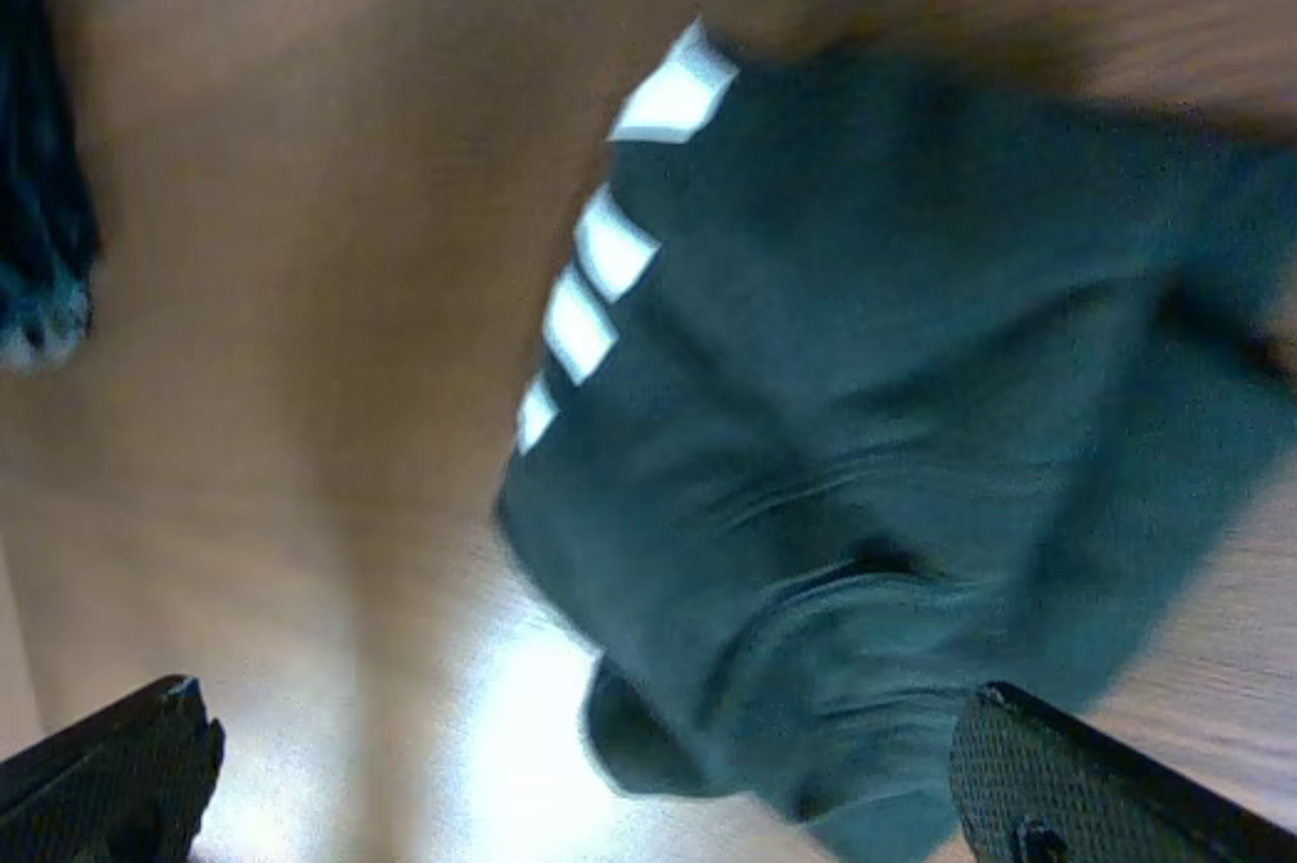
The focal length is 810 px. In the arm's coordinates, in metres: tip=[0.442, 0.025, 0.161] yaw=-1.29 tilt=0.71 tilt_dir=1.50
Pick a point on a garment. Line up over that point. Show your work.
Garment: pixel (913, 412)
Where the gripper would land: (910, 497)
Error right in the picture ≈ 0.000 m
Error up in the picture ≈ 0.020 m
Picture right, in the arm's axes = (cos(yaw), sin(yaw)) = (cos(-1.29), sin(-1.29)) = (0.277, -0.961)
Picture up, in the arm's axes = (-sin(yaw), cos(yaw)) = (0.961, 0.277)
Move = error right × picture right + error up × picture up = 0.000 × (0.277, -0.961) + 0.020 × (0.961, 0.277) = (0.019, 0.006) m
New position = tip + move = (0.442, 0.025) + (0.019, 0.006) = (0.461, 0.031) m
Length of the move = √(0.019² + 0.006²) = 0.01992 m
Lined up to begin with (within 0.02 m)? 0.01992 < 0.02, so yes
